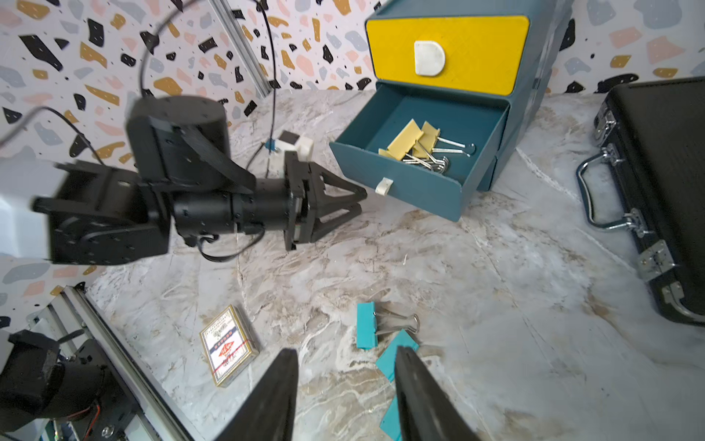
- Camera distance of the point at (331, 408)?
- The camera is 289 mm from the point at (331, 408).
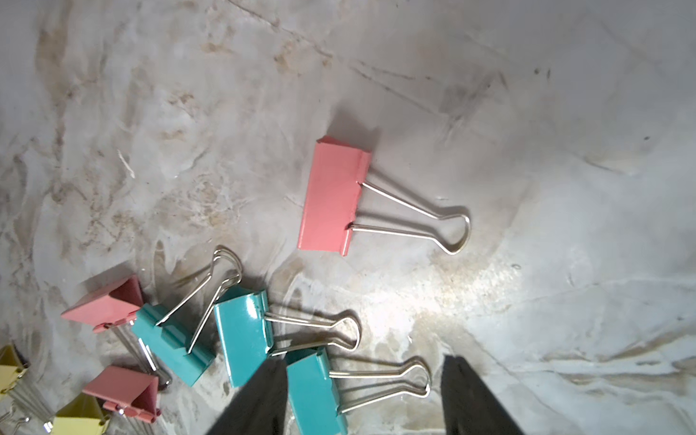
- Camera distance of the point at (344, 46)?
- The camera is 143 mm from the point at (344, 46).
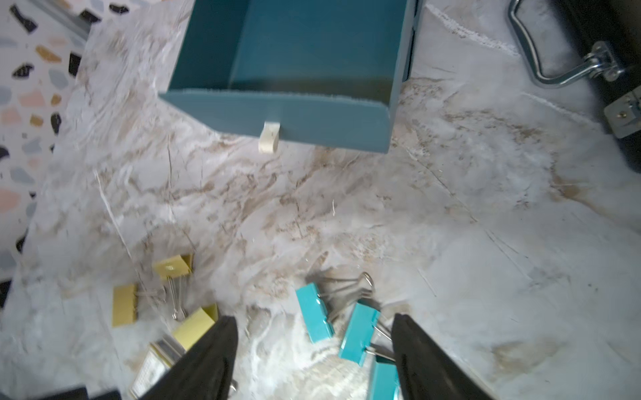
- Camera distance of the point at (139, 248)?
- The camera is 342 mm from the point at (139, 248).
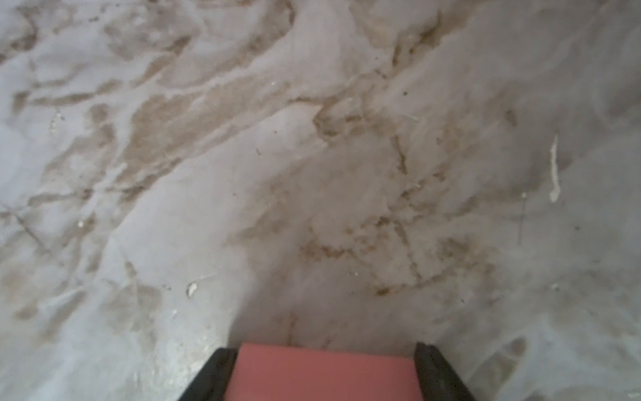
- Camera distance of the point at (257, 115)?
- The camera is 94 mm from the point at (257, 115).
